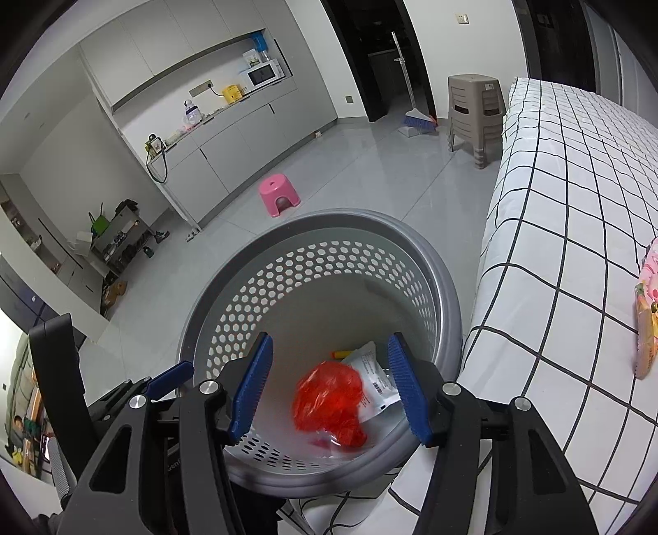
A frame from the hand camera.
### Which object has the greater depth, pixel 161,177 or pixel 393,457?
(a) pixel 393,457 (b) pixel 161,177
b

### What's the 3D distance pixel 471,258 to pixel 479,155?
(a) 83 cm (b) 367 cm (c) 174 cm (d) 39 cm
a

### Find the depth of pixel 471,258.
(a) 220 cm (b) 100 cm (c) 483 cm (d) 1062 cm
b

### What's the camera's distance to pixel 332,101?
(a) 120 cm (b) 981 cm (c) 487 cm (d) 242 cm
d

### camera to pixel 488,249 distance pls
(a) 58 cm (b) 31 cm (c) 16 cm
c

### Compute the depth of pixel 325,159 in camera coordinates.
(a) 97 cm (b) 204 cm
b

### Using depth, how far is pixel 161,177 from pixel 393,457?
(a) 228 cm (b) 141 cm
a

